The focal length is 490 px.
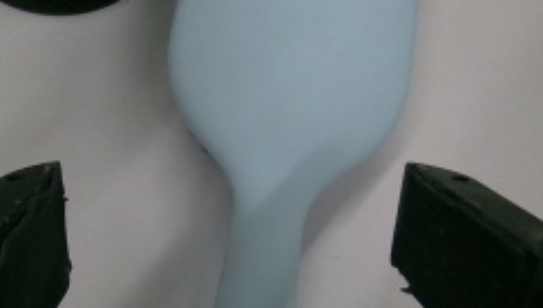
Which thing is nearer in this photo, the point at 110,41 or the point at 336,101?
the point at 336,101

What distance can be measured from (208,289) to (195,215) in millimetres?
25

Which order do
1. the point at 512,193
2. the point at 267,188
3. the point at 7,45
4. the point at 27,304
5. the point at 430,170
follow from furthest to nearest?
the point at 512,193 → the point at 7,45 → the point at 267,188 → the point at 430,170 → the point at 27,304

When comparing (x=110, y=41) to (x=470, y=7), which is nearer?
(x=110, y=41)

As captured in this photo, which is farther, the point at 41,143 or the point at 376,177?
the point at 376,177

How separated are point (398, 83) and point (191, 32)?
0.201 ft

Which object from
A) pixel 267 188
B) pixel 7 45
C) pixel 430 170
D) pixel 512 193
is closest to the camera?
pixel 430 170

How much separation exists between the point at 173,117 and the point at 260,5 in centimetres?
5.1

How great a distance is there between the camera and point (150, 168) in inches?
6.30

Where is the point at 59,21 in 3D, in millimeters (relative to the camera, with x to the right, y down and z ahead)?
(-75, -47, 167)

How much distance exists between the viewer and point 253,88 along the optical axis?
13.5 centimetres

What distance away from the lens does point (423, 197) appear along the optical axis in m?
0.097

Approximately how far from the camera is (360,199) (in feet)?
0.569

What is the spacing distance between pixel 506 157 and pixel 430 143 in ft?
0.096

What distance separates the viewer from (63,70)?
6.39 inches

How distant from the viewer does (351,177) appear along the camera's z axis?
17.5 cm

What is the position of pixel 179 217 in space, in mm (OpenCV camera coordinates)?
(-31, 21, 158)

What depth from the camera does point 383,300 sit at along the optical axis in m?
0.166

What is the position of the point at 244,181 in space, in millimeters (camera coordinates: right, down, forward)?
(-8, 8, 135)

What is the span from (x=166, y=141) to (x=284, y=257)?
0.196ft

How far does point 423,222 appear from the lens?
9.7 centimetres

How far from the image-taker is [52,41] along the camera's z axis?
0.164 m

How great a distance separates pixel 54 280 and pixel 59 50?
104 mm
